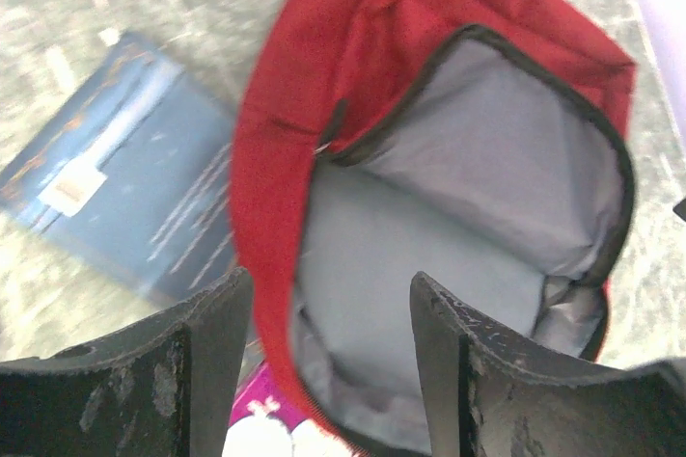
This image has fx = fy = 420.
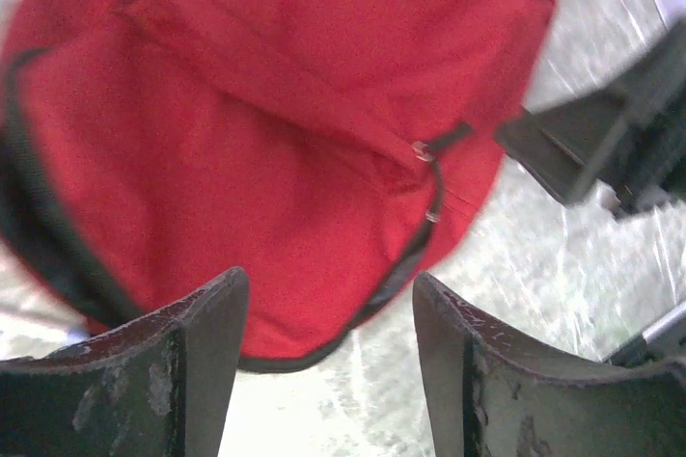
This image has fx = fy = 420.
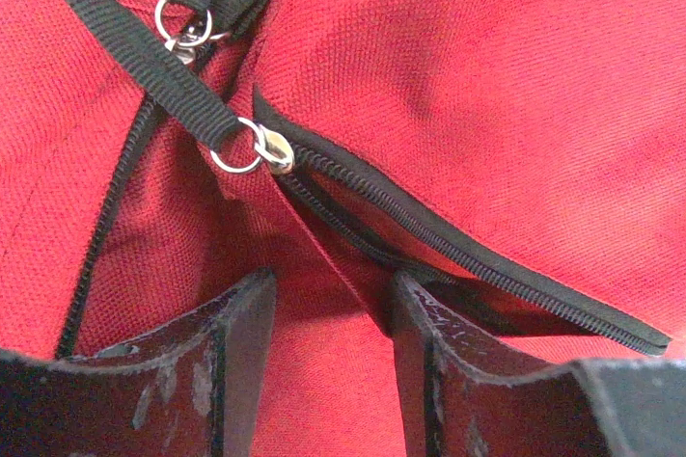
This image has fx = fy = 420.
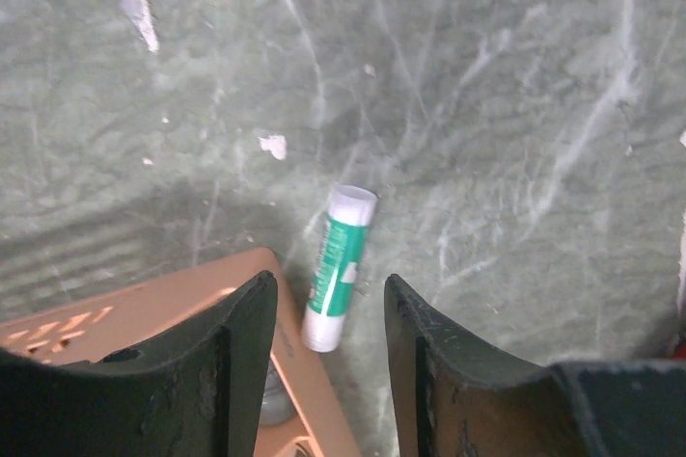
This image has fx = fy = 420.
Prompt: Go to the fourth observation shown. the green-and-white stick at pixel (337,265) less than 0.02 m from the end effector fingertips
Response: no

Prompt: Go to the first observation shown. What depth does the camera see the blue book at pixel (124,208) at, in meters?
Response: 0.283 m

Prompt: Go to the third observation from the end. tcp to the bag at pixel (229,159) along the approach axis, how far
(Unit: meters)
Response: 0.153 m

